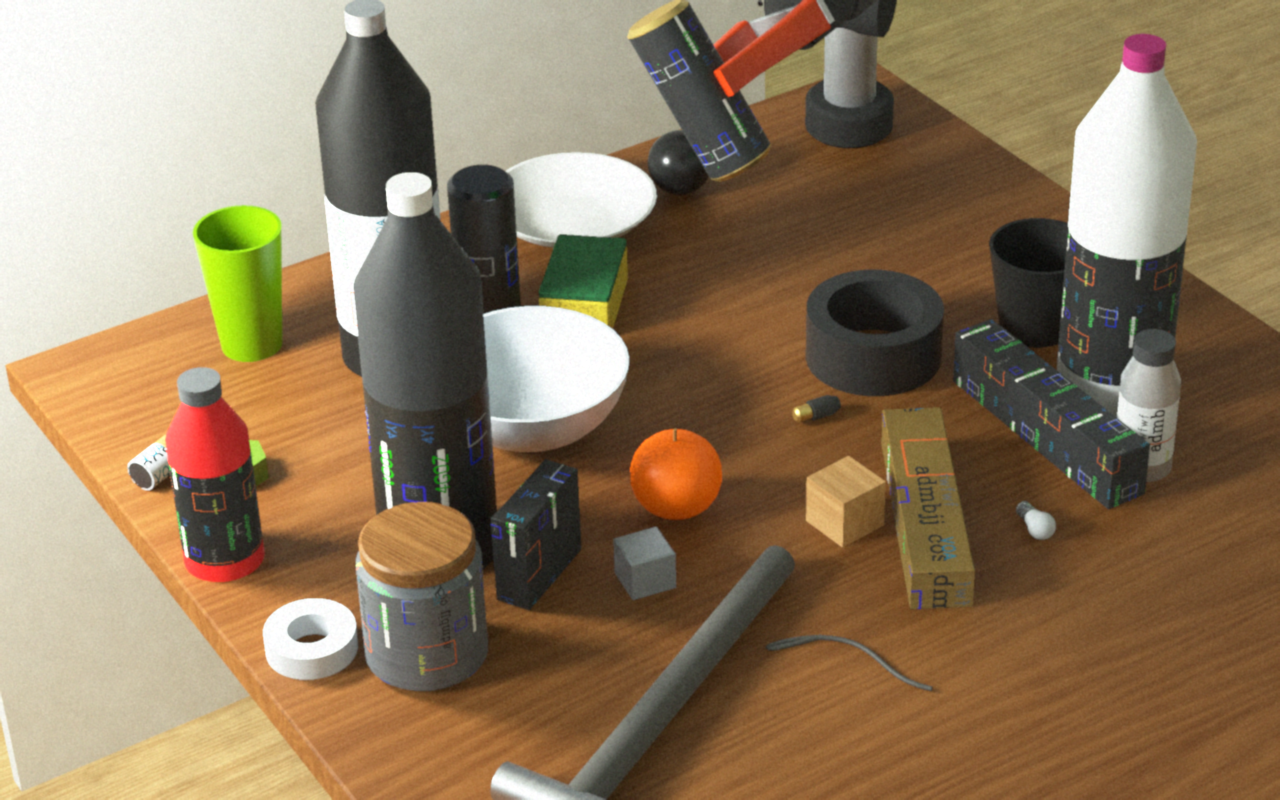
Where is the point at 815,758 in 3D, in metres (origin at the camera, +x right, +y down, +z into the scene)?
(0.117, 0.239, 1.830)

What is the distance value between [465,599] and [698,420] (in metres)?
0.348

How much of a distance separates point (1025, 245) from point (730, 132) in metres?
0.300

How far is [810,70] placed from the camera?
12.671 feet

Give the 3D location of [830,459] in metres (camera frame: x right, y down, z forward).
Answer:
(0.145, 0.045, 2.095)

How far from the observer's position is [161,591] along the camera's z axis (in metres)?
2.698

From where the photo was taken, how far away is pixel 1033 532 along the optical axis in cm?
200.2

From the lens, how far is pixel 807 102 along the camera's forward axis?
2470 mm

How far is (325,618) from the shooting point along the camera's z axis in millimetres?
1931

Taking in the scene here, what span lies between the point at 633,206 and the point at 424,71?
0.303 meters

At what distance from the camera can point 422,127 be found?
6.817ft

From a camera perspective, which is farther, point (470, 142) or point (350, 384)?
point (470, 142)

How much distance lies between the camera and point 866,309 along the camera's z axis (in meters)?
2.221

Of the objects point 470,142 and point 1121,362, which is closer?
point 1121,362

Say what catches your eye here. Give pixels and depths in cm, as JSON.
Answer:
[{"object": "jar", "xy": [421, 596], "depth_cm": 183.7}]

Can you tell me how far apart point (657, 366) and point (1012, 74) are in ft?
5.806

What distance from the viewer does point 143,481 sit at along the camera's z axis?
2.079 metres

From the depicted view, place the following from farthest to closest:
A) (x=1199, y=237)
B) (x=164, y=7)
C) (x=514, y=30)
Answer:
(x=1199, y=237) → (x=514, y=30) → (x=164, y=7)
